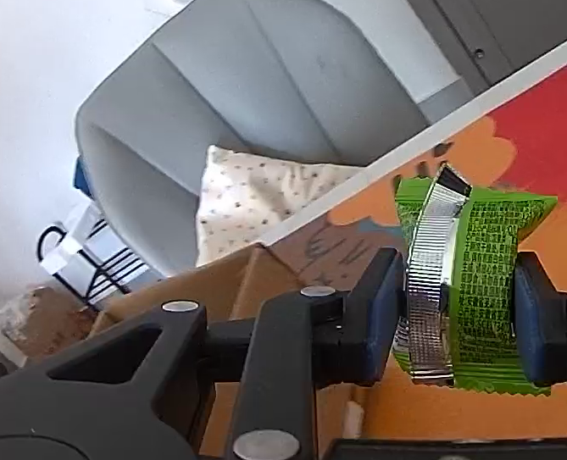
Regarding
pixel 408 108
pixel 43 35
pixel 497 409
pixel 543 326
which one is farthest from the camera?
pixel 43 35

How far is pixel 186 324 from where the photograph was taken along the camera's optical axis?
0.097 m

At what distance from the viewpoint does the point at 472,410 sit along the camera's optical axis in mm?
294

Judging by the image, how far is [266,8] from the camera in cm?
92.3

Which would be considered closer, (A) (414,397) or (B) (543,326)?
(B) (543,326)

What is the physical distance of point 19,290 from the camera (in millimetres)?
2761

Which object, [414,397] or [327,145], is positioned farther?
[327,145]

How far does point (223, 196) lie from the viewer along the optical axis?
917mm

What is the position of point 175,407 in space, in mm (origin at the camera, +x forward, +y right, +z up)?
(83, -15, -24)

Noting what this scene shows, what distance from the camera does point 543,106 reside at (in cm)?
41.8

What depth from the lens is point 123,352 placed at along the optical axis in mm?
94

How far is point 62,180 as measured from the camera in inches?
93.00

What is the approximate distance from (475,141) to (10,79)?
2087 mm

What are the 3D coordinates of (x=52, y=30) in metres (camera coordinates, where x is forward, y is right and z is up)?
(1.998, -0.822, 0.625)

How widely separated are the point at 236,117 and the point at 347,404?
0.714 metres

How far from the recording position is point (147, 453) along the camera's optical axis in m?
0.063

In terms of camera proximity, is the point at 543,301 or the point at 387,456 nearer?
the point at 387,456

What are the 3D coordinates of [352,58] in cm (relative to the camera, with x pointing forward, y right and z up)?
(90.4, 9.8, 25.0)

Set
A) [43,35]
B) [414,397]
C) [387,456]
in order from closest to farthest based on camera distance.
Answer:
[387,456] → [414,397] → [43,35]

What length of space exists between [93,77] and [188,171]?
1.317 m

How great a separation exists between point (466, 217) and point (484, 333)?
0.026 meters

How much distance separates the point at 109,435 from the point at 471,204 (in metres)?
0.098

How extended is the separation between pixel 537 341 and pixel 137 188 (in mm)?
858
